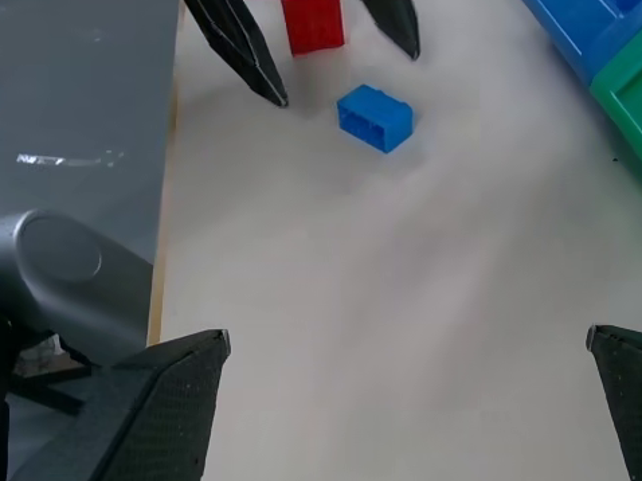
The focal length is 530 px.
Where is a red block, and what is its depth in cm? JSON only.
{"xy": [312, 14], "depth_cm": 28.9}
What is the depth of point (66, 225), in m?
0.381
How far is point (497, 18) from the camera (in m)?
0.323
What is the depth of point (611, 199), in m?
0.228
